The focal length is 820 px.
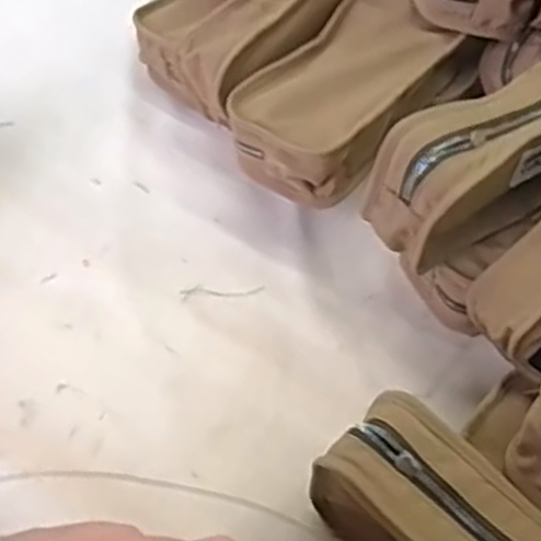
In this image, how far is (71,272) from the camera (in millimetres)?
564

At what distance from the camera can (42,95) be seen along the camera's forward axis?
0.658 metres

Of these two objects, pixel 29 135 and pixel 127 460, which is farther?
pixel 29 135

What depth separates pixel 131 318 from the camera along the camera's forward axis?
542 millimetres

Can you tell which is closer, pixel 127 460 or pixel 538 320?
pixel 538 320

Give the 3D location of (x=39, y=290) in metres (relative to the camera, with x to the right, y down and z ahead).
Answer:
(-0.146, 0.013, 0.552)

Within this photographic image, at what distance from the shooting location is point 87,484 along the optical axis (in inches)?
18.73

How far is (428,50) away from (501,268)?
18.8 cm

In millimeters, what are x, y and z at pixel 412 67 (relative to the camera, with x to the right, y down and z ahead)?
(98, -139, 553)

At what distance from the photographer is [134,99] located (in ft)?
2.152

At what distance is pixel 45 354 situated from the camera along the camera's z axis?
52.3 centimetres

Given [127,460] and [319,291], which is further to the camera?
[319,291]

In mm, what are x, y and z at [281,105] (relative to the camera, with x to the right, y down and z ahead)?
(9, -107, 536)

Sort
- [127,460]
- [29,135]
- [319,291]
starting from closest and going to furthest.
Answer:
[127,460]
[319,291]
[29,135]

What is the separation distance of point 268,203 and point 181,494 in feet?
0.732

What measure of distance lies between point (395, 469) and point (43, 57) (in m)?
0.458

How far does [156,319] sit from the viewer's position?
54.2 cm

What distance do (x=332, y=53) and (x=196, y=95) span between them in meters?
0.103

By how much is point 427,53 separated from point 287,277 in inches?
7.25

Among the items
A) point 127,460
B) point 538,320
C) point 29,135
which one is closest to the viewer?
point 538,320

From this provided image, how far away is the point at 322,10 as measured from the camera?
1.882ft

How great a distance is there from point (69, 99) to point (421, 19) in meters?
0.276

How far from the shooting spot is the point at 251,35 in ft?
1.852
